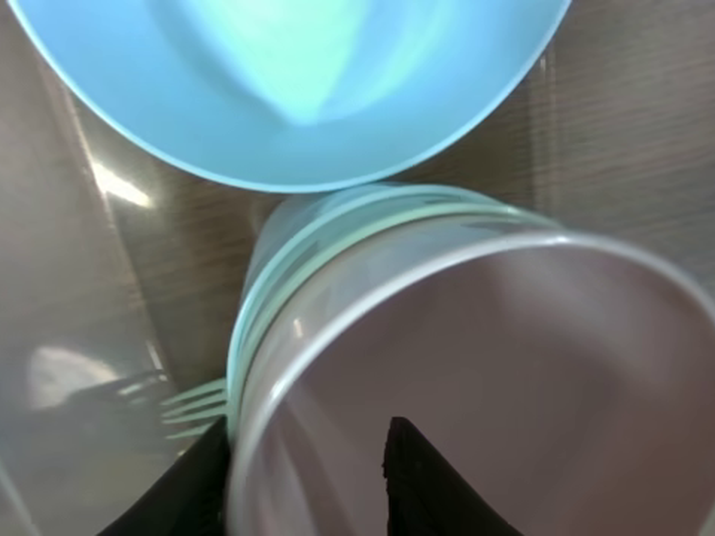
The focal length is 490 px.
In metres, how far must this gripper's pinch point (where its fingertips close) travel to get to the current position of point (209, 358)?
0.108

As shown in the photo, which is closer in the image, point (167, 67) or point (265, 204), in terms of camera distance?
point (167, 67)

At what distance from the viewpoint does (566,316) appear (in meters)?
0.145

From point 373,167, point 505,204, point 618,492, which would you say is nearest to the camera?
point 373,167

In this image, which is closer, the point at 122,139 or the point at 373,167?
the point at 373,167

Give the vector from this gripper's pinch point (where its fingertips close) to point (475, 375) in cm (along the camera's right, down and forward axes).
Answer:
(4.5, 0.0, 6.0)

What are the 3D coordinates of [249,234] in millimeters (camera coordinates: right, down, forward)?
(-40, -12, 175)

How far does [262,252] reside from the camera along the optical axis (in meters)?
0.162

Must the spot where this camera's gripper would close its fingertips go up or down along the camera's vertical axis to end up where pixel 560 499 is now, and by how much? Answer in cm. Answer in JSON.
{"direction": "down", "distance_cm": 3.1}

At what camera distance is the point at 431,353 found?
158 mm

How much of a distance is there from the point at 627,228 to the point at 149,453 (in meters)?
0.216

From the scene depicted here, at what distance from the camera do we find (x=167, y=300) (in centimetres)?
18.0

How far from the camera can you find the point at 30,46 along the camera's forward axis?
0.146 m

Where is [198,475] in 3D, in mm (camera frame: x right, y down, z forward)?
(-22, 29, 67)

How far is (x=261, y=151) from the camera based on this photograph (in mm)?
125

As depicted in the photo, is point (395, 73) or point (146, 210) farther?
point (146, 210)

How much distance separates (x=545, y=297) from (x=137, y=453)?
17.6 cm

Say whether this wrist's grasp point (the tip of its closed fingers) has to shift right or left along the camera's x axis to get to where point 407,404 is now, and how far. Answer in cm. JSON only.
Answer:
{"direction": "right", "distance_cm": 2.4}

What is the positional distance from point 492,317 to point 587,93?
0.087 meters

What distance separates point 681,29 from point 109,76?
7.12 inches

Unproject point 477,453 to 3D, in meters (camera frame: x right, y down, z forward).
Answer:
(0.035, 0.055, 0.147)

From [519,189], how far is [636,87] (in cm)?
5.2

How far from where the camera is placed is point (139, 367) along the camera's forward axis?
0.617ft

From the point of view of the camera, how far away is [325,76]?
0.145 metres

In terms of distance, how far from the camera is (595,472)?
14.0 centimetres

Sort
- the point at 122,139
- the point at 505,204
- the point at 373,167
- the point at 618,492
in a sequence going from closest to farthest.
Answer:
the point at 373,167
the point at 618,492
the point at 122,139
the point at 505,204

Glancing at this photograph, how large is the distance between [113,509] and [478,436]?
6.71 inches
